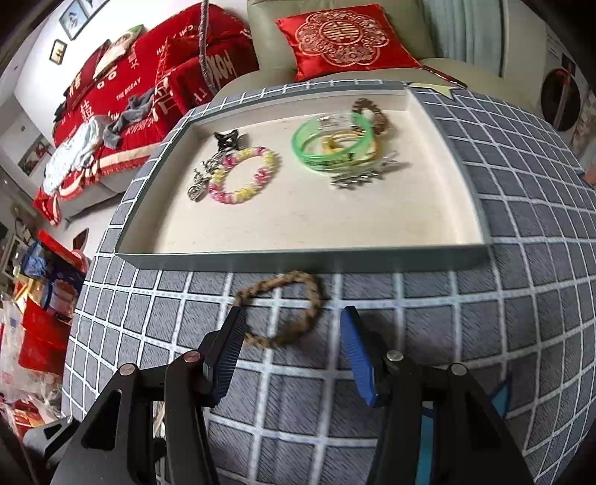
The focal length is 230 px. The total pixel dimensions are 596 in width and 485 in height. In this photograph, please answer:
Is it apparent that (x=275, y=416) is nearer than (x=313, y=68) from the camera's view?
Yes

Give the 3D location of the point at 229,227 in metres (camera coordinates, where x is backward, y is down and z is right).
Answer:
(-0.183, -0.023, -0.051)

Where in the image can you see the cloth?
[484, 335]

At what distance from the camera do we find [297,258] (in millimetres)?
128

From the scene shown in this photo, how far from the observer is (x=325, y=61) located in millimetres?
512

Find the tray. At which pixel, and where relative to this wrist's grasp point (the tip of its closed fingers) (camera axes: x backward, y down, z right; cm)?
(298, 257), offset (0.3, -3.5, 0.2)

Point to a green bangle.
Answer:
(331,145)

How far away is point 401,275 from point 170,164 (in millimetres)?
270

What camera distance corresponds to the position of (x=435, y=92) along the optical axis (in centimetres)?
22.8

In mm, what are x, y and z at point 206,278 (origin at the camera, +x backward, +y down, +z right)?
(-170, 19, -67)

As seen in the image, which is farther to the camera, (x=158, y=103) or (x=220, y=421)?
(x=158, y=103)

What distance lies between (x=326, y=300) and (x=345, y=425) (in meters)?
0.08

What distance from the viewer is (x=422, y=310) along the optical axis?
0.12 m

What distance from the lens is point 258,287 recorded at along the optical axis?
152 mm

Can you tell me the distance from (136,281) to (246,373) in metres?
0.15

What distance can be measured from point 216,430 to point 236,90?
701mm

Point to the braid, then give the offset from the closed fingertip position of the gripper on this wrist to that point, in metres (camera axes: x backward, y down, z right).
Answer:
[287,309], offset (-0.014, -0.002, -0.004)

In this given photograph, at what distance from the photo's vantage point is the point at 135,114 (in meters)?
0.78

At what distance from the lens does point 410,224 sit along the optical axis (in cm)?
14.6

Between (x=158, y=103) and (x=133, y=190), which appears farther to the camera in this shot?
(x=158, y=103)

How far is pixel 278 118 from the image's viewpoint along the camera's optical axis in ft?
0.82
